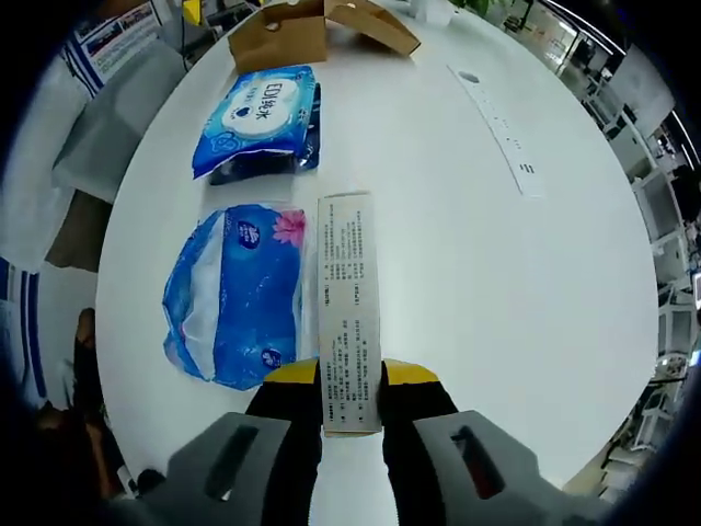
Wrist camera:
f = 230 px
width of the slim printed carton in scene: 2.7 centimeters.
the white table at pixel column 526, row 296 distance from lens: 17.0 centimeters.
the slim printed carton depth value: 10.1 centimeters.
